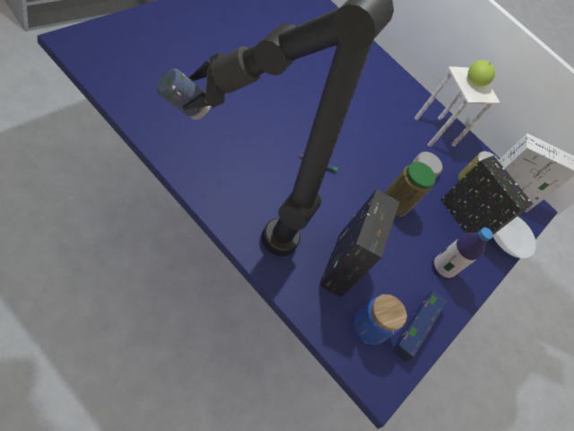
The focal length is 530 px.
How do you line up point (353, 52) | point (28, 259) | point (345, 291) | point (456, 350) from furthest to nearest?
point (456, 350) → point (28, 259) → point (345, 291) → point (353, 52)

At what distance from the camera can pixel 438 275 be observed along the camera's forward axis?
1402mm

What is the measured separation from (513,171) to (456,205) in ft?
0.656

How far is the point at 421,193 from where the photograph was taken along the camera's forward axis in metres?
1.377

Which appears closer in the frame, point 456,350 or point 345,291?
point 345,291

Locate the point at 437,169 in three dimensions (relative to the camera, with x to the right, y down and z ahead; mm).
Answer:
(442, -136, 1573)

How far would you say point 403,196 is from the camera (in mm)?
1401

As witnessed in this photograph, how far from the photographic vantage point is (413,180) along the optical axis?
4.453 feet

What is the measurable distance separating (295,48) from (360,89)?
81.5 cm

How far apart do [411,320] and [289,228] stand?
1.252 ft

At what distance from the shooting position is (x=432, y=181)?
1.372m

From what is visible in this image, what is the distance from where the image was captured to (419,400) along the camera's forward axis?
1.984 meters

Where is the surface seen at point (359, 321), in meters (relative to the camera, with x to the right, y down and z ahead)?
(0.165, 0.242, 1.218)

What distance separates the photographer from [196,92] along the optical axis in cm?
111.2

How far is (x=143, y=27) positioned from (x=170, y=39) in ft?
0.267

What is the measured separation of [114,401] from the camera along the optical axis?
5.394 feet

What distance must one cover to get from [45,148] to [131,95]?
2.684ft

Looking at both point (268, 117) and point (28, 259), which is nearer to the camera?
point (268, 117)

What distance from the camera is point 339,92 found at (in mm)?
894

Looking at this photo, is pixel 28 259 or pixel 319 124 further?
pixel 28 259

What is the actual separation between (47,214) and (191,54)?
0.813 metres

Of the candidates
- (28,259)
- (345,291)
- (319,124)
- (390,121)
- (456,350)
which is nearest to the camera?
(319,124)

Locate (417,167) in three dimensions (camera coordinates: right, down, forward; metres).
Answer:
(0.337, -0.124, 1.381)
